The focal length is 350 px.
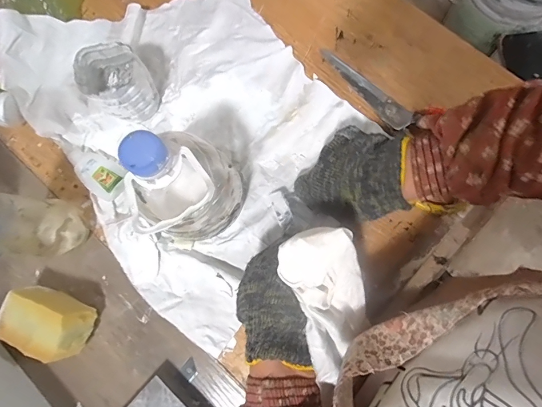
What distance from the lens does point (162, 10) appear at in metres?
0.458

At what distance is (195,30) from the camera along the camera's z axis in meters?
0.446

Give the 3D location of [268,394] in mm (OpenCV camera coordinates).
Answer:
(-1, 141, 261)

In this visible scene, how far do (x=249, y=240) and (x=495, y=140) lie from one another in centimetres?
25.1

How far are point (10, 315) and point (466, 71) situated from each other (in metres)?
0.558

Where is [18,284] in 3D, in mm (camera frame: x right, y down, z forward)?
(-287, 92, 409)

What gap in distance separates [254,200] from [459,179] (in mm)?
213

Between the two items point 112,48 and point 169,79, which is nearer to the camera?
point 112,48

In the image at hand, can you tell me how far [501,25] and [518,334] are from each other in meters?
1.166

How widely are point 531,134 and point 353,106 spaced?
200 millimetres

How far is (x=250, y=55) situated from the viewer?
1.432ft

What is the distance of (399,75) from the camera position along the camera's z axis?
420mm

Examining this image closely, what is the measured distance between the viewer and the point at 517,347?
186 mm

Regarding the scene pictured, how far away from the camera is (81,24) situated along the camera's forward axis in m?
0.441

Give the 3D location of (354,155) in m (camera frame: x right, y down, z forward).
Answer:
(0.075, -0.043, 0.315)

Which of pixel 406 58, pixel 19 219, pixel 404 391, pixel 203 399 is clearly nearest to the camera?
pixel 404 391

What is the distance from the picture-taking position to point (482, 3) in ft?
3.295

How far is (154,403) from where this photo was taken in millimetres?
351

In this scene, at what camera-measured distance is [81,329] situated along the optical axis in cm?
36.2

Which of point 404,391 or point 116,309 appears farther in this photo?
point 116,309

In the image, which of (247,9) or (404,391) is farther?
(247,9)

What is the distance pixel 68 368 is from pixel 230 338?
175 mm

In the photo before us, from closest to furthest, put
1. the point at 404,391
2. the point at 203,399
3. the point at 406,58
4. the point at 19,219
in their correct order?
1. the point at 404,391
2. the point at 19,219
3. the point at 203,399
4. the point at 406,58
